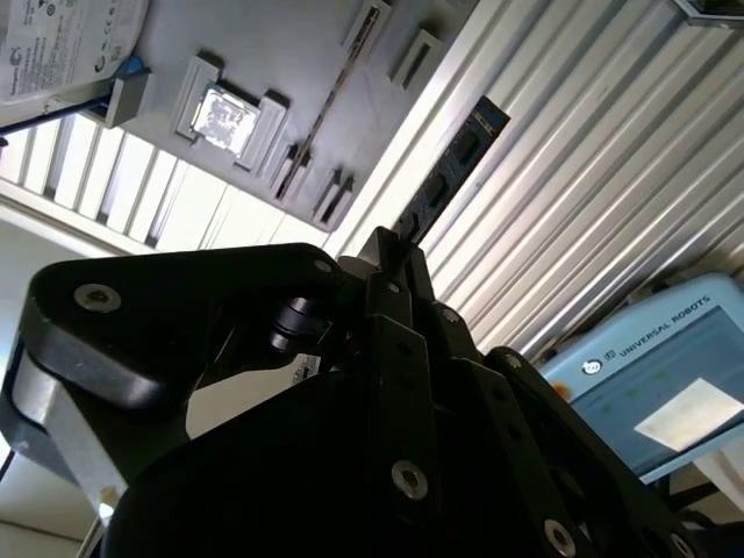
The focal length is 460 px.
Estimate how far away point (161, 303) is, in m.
0.077
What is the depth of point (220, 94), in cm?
29.6
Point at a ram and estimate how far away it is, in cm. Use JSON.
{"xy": [456, 169], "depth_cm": 14.0}
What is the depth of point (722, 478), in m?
1.023
